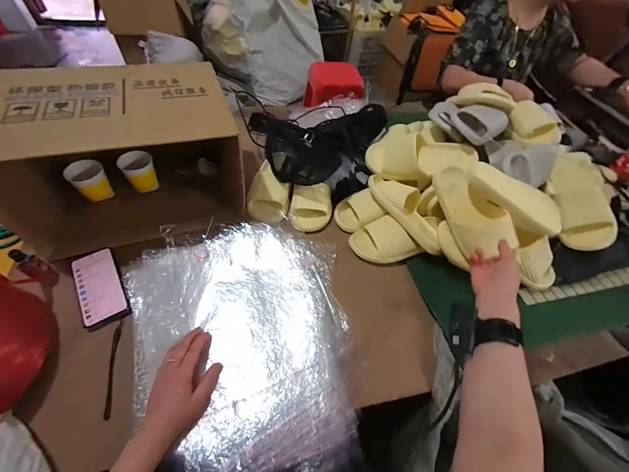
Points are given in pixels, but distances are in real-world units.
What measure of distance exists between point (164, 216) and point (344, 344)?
1.916 feet

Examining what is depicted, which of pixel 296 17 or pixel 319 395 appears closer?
pixel 319 395

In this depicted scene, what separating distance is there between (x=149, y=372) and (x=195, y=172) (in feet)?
1.652

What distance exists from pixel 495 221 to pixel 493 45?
1.034 meters

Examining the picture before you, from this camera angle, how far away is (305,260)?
617 mm

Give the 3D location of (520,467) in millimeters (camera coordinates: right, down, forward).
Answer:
(234, 263, 314)

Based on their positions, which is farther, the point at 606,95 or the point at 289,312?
the point at 606,95

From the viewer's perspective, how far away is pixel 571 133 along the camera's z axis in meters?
1.191

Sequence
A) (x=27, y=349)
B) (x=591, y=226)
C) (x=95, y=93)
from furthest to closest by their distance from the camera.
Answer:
1. (x=591, y=226)
2. (x=95, y=93)
3. (x=27, y=349)

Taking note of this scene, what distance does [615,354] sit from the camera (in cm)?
60.1

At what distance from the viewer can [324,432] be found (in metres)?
0.445

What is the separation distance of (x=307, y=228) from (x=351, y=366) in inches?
12.75

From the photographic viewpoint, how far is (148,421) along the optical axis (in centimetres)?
40.7

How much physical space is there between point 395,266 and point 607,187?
888 millimetres

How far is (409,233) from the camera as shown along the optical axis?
2.120ft

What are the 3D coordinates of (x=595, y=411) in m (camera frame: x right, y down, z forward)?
(1.311, 0.820, 1.290)

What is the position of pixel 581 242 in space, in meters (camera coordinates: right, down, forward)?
(0.626, 0.016, 0.647)

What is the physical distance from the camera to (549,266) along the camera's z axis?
65.4 cm

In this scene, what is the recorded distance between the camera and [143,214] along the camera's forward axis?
72.3 cm

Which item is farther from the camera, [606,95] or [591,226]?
[606,95]

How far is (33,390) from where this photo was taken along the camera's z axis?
16.79 inches

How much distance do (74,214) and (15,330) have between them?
0.873ft

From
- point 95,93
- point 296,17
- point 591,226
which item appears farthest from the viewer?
point 296,17
